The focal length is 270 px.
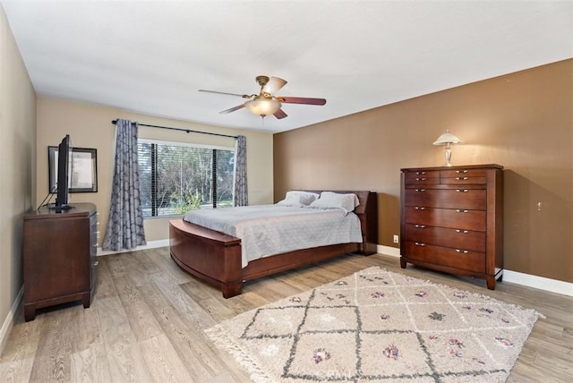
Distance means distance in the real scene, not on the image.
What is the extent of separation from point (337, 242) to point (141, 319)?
8.76ft

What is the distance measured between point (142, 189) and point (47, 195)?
1300mm

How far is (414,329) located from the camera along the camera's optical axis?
6.98 feet

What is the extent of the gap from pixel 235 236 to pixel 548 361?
2.63 metres

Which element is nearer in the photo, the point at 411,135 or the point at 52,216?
the point at 52,216

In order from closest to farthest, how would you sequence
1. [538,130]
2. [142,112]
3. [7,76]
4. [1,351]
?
1. [1,351]
2. [7,76]
3. [538,130]
4. [142,112]

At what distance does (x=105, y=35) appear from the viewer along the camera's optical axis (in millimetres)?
2361

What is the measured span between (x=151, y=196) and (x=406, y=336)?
4.65m

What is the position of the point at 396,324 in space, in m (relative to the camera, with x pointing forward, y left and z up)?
(2.21, -0.89, -1.08)

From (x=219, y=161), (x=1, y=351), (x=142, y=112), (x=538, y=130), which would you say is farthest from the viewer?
(x=219, y=161)

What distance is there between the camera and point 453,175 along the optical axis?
320 centimetres

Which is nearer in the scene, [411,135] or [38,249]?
[38,249]

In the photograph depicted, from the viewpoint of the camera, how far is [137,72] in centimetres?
309

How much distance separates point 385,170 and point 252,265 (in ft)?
9.02

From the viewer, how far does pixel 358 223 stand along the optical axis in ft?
14.4

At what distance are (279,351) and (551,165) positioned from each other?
3399mm

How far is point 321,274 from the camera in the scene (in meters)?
3.53

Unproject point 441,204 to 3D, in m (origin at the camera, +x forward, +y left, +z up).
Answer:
(3.31, -1.90, -0.16)

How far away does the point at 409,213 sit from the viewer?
3.62 meters

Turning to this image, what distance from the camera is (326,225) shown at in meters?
3.92

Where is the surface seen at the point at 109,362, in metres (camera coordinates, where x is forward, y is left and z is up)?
(1.76, 1.15, -1.11)

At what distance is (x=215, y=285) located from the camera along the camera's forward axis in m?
2.95

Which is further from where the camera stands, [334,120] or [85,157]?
[334,120]
